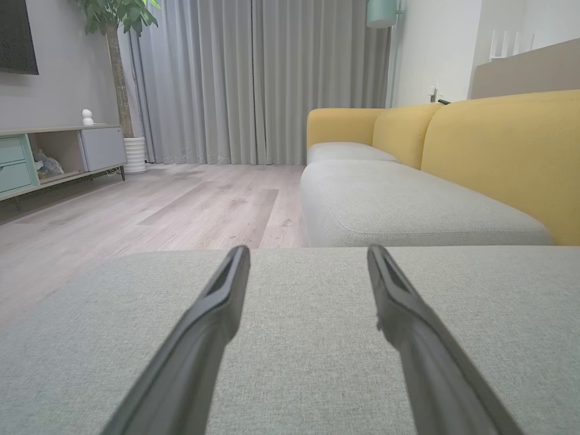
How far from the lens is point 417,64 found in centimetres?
245.6

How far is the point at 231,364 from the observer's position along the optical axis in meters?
0.241

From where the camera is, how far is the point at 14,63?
192.5cm

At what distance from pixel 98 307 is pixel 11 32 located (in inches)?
100.40

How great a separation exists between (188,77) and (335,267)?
11.963ft

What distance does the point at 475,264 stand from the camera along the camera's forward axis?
39.7 centimetres

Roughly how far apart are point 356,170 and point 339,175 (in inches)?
4.08

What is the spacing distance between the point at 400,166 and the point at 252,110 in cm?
254.8

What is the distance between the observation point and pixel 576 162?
2.159 feet

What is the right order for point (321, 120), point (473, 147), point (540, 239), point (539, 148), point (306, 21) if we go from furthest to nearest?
point (306, 21)
point (321, 120)
point (473, 147)
point (539, 148)
point (540, 239)

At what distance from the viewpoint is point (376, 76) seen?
10.915 ft

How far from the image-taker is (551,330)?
0.848ft

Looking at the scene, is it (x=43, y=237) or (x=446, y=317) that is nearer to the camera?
(x=446, y=317)

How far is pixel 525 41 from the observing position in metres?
1.521

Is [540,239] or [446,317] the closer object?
[446,317]

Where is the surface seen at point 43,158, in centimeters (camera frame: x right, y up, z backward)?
(-171.1, 41.0, -210.7)

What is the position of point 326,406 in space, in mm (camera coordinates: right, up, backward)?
(26, -135, -202)

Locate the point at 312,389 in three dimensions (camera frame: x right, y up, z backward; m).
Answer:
(0.017, -0.130, -0.215)

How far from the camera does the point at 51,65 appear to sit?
230.8 centimetres

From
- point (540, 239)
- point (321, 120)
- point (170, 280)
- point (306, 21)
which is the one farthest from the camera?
point (306, 21)

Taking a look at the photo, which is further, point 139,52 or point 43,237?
point 139,52

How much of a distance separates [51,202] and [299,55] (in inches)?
106.98

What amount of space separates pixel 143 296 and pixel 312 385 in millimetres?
229
